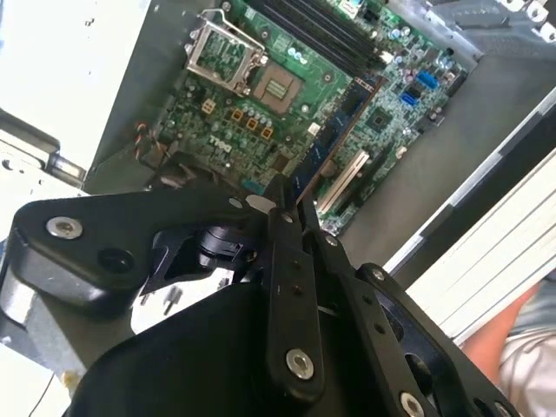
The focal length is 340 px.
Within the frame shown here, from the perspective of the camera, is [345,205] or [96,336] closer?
[96,336]

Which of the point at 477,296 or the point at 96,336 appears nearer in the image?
the point at 96,336

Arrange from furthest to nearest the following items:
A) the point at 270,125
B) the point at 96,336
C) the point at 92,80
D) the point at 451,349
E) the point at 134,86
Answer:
the point at 270,125 → the point at 134,86 → the point at 92,80 → the point at 451,349 → the point at 96,336

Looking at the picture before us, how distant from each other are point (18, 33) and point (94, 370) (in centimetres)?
24.7

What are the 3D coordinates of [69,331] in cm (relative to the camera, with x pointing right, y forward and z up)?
(-3.8, 6.3, -2.3)

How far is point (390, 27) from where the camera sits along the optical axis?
32.9 cm

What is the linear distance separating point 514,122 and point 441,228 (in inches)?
3.43

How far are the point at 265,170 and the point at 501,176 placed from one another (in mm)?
239

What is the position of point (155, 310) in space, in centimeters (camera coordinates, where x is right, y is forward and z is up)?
(-18.1, 51.2, -15.4)

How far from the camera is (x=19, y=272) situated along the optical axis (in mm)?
66

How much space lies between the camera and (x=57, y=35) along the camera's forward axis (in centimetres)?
21.3

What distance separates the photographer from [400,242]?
310mm

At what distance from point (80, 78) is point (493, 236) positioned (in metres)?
0.493

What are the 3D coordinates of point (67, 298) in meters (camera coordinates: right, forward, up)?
(-0.041, 0.066, -0.018)

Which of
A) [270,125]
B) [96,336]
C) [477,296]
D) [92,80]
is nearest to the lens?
[96,336]

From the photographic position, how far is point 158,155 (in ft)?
1.140

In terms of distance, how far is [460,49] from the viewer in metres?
0.338

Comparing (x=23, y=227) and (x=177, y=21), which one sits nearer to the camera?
(x=23, y=227)

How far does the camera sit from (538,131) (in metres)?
0.219

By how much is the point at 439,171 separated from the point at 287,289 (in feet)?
0.915

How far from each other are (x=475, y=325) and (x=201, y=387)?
0.594 meters

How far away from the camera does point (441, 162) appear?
1.032 feet

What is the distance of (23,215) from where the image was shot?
6.8cm
